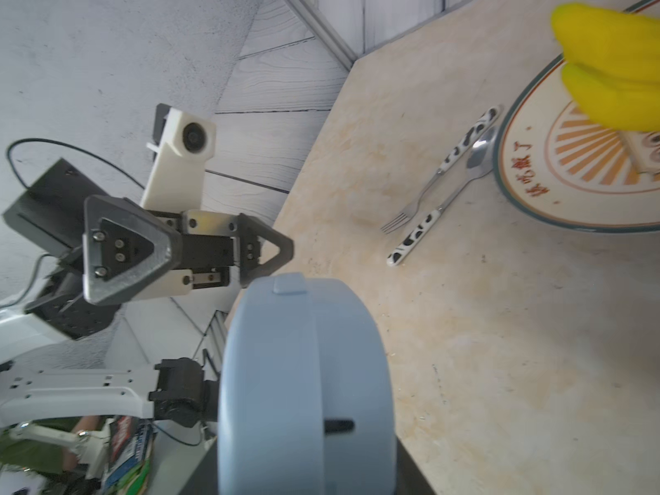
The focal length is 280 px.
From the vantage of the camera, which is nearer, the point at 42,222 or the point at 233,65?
the point at 42,222

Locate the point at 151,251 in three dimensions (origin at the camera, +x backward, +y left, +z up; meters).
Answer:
(-0.167, 0.114, -0.003)

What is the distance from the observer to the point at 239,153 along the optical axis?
0.664 meters

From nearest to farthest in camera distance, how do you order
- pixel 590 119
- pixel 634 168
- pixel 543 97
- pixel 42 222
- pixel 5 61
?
pixel 42 222, pixel 634 168, pixel 590 119, pixel 543 97, pixel 5 61

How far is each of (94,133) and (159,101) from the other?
0.138 meters

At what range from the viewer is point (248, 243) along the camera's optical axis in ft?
0.822

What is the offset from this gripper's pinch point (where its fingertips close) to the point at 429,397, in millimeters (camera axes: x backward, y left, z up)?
(-173, -100, -77)

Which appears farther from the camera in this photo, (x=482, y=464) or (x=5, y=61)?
(x=5, y=61)

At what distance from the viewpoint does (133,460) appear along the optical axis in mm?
628

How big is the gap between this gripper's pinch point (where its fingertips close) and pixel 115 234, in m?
0.157

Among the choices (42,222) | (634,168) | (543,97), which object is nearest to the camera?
(42,222)

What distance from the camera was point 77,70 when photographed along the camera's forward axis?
0.490 m

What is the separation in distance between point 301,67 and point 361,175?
14.72 inches

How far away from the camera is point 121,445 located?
675mm

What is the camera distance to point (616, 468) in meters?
0.174

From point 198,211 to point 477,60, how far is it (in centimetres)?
40.3

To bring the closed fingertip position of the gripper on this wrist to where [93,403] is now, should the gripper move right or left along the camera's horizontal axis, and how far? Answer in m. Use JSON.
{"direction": "left", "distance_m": 0.321}

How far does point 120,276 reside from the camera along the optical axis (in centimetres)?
15.5

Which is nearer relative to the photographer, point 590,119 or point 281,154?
point 590,119

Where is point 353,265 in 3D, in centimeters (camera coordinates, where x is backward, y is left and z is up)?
(-41.1, -3.3, -2.6)

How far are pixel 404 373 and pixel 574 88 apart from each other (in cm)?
27.1

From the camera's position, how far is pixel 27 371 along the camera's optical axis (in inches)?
12.93

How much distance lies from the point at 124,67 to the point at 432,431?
74.2cm

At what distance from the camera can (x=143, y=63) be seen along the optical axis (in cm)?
54.0

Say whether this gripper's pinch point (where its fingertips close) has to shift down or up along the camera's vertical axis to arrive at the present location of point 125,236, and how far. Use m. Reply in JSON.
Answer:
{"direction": "up", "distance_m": 0.062}

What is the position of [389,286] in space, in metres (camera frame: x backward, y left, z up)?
(-0.351, -0.073, -0.046)

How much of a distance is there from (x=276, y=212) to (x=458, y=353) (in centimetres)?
56.7
